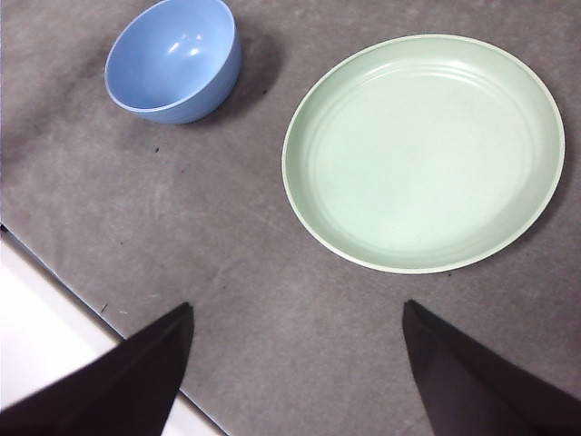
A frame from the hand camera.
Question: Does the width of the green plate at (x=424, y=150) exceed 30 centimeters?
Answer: No.

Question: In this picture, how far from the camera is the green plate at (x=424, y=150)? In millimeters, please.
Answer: 326 millimeters.

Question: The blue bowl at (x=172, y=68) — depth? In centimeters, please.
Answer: 44.3 centimeters.

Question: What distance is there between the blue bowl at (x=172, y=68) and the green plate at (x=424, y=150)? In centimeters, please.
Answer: 28.3 centimeters.

